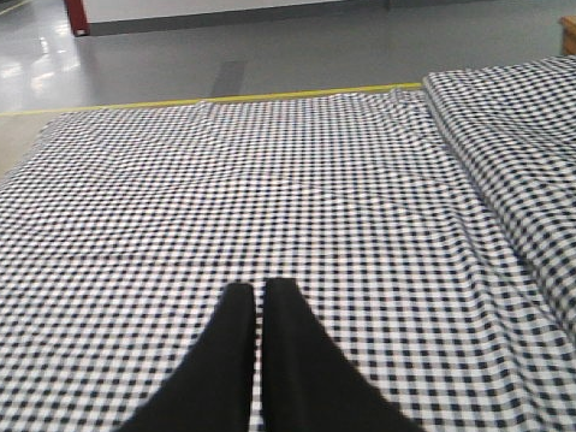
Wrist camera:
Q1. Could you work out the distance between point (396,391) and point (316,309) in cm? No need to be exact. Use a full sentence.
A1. Measured point to point, point (396,391) and point (316,309) are 15 centimeters apart.

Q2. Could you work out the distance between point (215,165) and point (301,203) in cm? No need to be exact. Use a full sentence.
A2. Measured point to point, point (215,165) and point (301,203) are 26 centimeters apart.

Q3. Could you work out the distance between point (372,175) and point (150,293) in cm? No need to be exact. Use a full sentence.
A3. Measured point to point, point (372,175) and point (150,293) are 49 centimeters apart.

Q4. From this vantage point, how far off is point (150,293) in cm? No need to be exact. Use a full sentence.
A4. Measured from the camera, point (150,293) is 86 centimeters away.

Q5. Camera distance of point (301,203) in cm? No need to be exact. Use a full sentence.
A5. Point (301,203) has a depth from the camera of 106 centimeters.

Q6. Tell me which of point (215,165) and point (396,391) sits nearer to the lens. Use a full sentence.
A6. Between point (215,165) and point (396,391), the lens is nearest to point (396,391).

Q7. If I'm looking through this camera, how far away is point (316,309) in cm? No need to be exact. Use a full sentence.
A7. Point (316,309) sits 78 centimeters from the camera.

